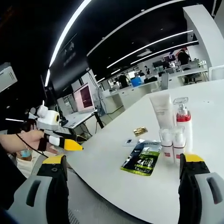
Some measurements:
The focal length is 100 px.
From the viewpoint of this photo, the tube near <161, 111> is 22.9 cm away.
Comparing the spot at pixel <185, 175> with the spot at pixel <198, 84>, the nearer to the camera is the spot at pixel <185, 175>.
The estimated depth of the spot at pixel <99, 80> from the camera is 547.6 cm.
The spot at pixel <79, 67> has a depth from the camera of 66.1 cm.
Measured from the camera, the spot at pixel <202, 150> is 18.2 cm away.
The segment joining the spot at pixel <79, 67> and the tube near <161, 111> has a length of 65.5 cm.
